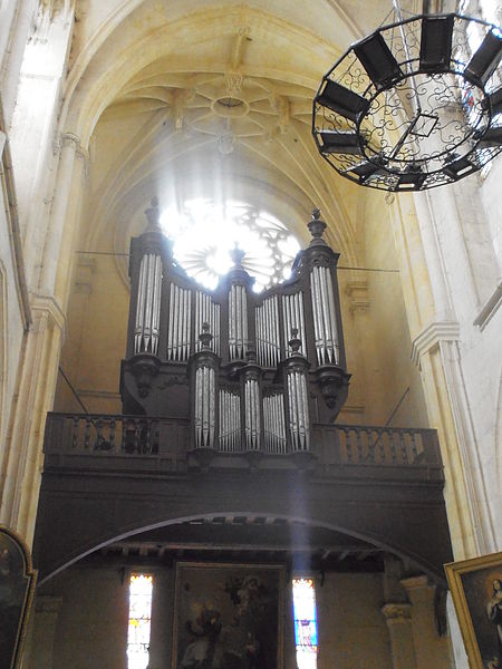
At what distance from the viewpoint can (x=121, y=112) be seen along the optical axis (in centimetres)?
1611

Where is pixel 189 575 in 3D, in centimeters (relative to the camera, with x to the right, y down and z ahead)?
(-97, 377, 1215)

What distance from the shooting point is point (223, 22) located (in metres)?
14.4

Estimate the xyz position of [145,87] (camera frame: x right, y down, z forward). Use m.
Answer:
(-2.10, -4.93, 15.49)

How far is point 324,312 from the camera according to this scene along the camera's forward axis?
12398mm

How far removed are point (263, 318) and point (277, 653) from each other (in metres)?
5.16

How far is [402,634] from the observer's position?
12.2 m

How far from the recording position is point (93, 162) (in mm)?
15102

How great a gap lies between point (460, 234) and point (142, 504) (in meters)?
5.80

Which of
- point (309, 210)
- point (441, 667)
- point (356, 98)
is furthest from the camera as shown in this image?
point (309, 210)

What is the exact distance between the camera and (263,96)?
16281mm

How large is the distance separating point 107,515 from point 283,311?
186 inches

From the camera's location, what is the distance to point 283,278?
54.9 feet

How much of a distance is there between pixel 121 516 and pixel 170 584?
319 cm

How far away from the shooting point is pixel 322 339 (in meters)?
12.1

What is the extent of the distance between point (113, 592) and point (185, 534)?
2.12 metres

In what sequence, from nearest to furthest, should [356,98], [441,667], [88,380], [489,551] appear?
1. [356,98]
2. [489,551]
3. [441,667]
4. [88,380]

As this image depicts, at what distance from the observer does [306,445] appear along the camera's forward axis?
33.1 ft

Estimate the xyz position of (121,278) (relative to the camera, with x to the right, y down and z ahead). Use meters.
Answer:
(-2.60, -1.13, 15.55)

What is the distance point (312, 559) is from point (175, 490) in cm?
381

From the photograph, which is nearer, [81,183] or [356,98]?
[356,98]

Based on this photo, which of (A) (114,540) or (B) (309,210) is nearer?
(A) (114,540)

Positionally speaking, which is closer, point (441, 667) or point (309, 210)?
point (441, 667)
